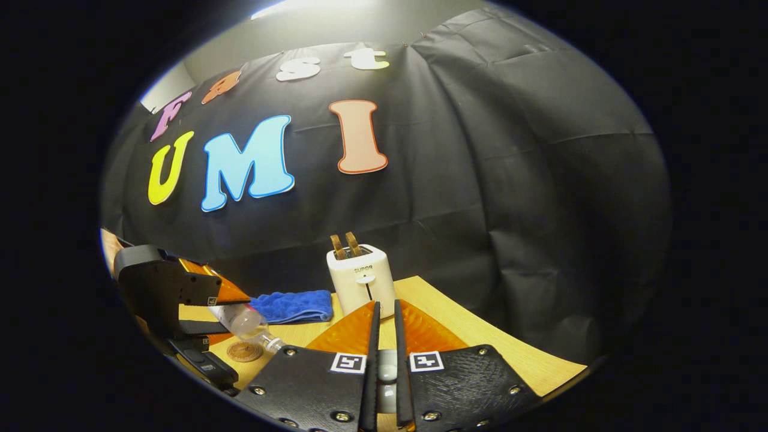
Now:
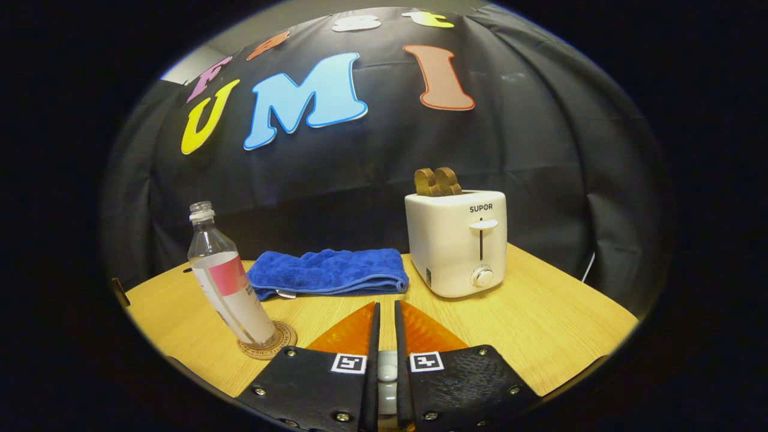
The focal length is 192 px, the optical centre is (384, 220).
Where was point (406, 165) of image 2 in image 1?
[328, 226]
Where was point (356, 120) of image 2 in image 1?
[286, 192]
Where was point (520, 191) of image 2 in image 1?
[427, 236]
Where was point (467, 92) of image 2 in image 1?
[382, 149]
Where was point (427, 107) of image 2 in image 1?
[343, 173]
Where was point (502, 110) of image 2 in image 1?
[414, 163]
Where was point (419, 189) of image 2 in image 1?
[333, 248]
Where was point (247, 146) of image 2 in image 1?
[204, 208]
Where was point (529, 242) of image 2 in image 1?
[438, 275]
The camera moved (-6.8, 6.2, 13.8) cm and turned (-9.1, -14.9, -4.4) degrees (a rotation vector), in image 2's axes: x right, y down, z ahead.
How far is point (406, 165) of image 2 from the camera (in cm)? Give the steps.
Match in image 1: (328, 226)
Lens distortion: too large to triangulate
Depth ≈ 40.0 cm
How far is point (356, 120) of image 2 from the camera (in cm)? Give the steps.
Match in image 1: (286, 192)
Lens distortion: too large to triangulate
Depth ≈ 37.5 cm
